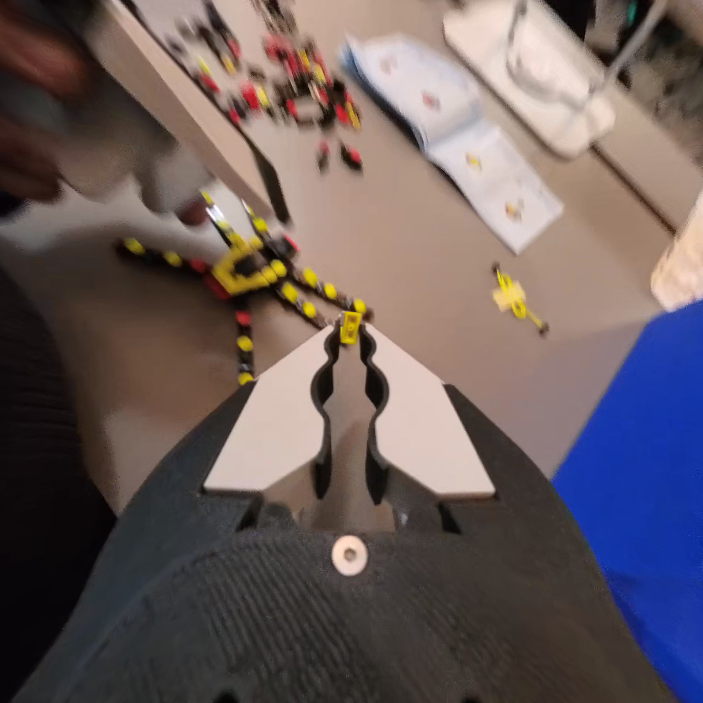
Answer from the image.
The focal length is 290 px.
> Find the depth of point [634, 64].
That's 82.6 in.
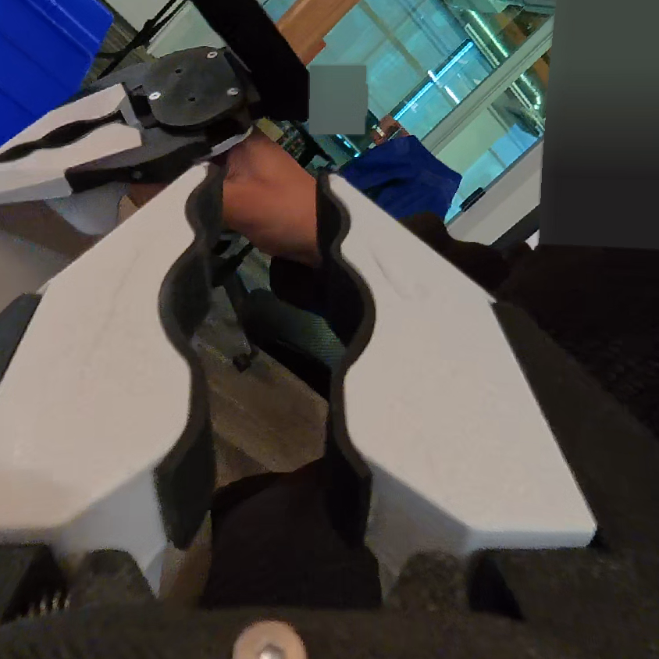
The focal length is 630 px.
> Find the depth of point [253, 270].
That's 138.3 in.
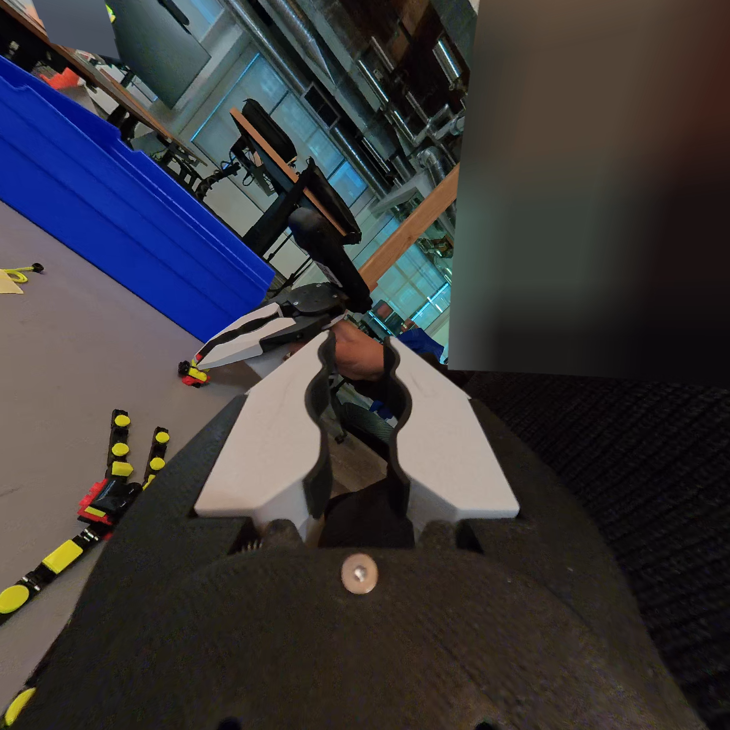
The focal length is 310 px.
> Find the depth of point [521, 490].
That's 2.7 in.
